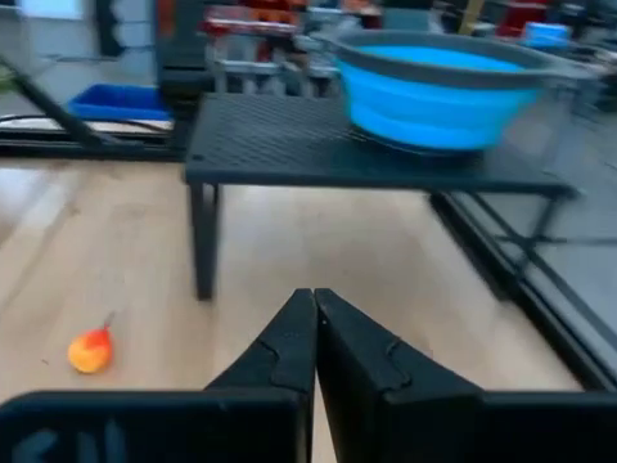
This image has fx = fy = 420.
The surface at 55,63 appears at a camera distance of 11.9 feet.
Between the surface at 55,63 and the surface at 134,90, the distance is 6.5 feet.
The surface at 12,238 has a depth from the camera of 1.4 feet.
